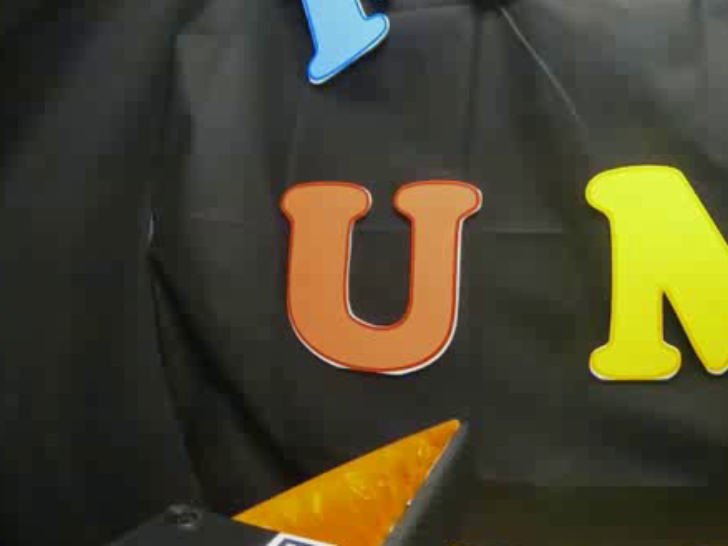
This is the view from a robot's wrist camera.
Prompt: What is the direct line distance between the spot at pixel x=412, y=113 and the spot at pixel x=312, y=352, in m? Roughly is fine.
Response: 0.40m

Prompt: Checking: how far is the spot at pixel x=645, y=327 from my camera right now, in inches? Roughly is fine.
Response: 21in

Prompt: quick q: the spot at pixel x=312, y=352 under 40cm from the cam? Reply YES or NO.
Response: NO

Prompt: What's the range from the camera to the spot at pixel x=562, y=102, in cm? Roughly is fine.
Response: 60cm

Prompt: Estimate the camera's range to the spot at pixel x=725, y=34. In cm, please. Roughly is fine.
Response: 50cm

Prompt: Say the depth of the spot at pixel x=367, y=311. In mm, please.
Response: 707mm

